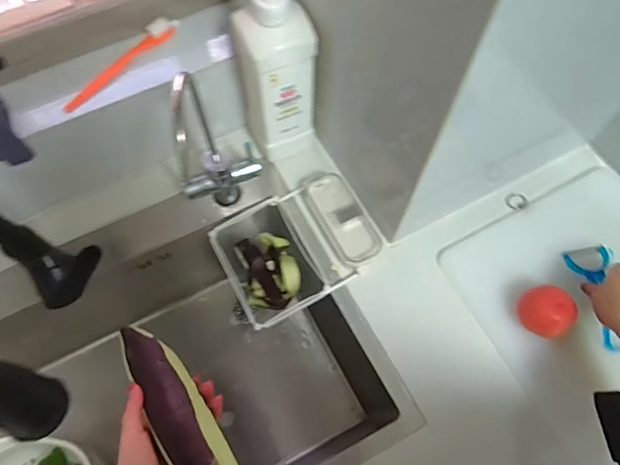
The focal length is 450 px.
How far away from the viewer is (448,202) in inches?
27.31

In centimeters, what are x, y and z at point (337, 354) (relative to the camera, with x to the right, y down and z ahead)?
(4.6, 20.4, 74.0)

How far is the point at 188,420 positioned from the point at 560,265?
0.517 m

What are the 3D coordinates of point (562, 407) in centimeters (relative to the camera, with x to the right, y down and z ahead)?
(29.1, 20.3, 50.4)

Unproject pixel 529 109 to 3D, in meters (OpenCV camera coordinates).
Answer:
(0.331, -0.183, 0.692)

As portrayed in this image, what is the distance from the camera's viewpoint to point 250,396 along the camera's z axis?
94.1 cm

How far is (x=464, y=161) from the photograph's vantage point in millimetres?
689

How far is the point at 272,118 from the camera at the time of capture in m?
0.606

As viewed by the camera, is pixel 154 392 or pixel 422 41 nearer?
pixel 154 392

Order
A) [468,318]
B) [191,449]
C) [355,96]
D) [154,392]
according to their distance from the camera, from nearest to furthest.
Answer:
[191,449]
[154,392]
[468,318]
[355,96]

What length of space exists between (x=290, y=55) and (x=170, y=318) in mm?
543

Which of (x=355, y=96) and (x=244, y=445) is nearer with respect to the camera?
(x=355, y=96)

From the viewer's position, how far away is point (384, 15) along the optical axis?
58.6 centimetres

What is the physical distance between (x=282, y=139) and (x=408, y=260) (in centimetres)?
24.5

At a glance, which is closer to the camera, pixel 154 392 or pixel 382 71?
pixel 154 392

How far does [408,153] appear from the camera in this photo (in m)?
0.675

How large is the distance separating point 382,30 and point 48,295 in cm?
52.5

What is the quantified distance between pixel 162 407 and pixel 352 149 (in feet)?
1.469

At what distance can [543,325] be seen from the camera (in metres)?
0.550

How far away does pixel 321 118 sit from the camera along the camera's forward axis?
0.691 m

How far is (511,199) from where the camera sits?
66.7 centimetres

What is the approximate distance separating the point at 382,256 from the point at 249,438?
0.534m

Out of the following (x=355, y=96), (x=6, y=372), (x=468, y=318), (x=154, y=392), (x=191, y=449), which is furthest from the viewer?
(x=355, y=96)
